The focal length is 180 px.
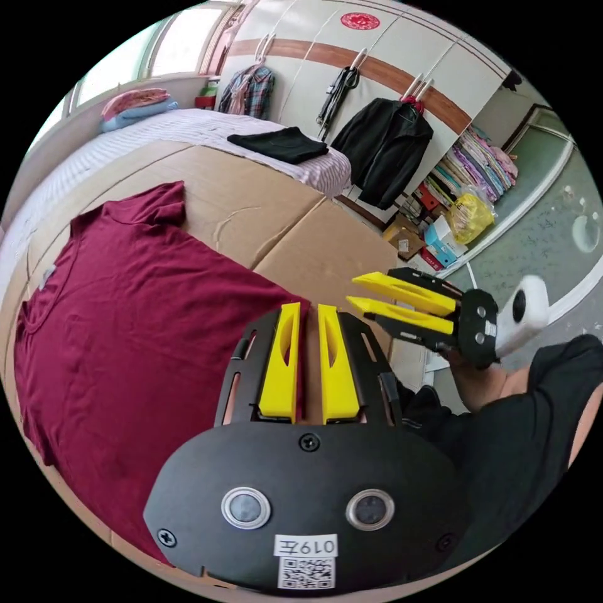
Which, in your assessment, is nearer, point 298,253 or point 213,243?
point 213,243

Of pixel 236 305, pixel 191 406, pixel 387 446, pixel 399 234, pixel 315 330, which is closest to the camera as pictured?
pixel 387 446

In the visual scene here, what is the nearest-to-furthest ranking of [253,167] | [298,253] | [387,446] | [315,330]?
[387,446] → [315,330] → [298,253] → [253,167]

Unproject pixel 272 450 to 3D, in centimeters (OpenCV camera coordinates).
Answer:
(-1.0, 4.6, 4.4)

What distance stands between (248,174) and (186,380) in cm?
58.6

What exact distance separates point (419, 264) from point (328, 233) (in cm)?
215.6

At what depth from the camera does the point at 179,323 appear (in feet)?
0.768

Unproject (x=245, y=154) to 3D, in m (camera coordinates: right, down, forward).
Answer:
(-0.231, -0.594, 0.523)

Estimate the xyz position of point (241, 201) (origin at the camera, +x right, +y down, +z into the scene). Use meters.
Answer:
(-0.161, -0.268, 0.395)

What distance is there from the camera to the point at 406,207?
73.69 inches

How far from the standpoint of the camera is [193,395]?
0.202 m

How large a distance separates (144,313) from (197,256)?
0.459 feet

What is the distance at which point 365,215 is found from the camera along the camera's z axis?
6.544ft

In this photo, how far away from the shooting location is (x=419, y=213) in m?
1.877

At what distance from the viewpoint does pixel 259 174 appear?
1.560 feet

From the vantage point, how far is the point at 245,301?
28.5cm

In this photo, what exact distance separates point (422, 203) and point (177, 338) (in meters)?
2.674

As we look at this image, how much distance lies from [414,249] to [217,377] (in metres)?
2.345

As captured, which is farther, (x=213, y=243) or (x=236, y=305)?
(x=213, y=243)

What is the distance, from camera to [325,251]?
16.30 inches

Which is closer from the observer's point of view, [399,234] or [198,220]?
[198,220]

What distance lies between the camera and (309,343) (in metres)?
0.304

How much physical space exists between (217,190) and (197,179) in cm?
9.4
